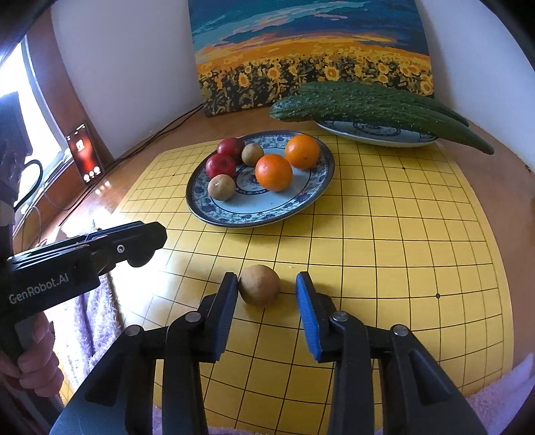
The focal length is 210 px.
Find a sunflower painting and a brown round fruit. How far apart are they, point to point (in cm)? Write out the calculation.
Sunflower painting: pixel (311, 50), depth ≈ 27.4 cm
Brown round fruit: pixel (259, 285), depth ≈ 11.3 cm
Offset in the image plane ≈ 37.0 cm
Depth offset = 27.4 − 11.3 = 16.1 cm
Distance = √(offset in the image plane² + depth offset²) = √(37.0² + 16.1²) = 40.4 cm
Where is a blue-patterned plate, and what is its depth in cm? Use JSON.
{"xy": [301, 204], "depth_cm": 15.7}
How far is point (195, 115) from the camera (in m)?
0.441
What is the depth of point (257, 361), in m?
0.103
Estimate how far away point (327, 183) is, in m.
0.158
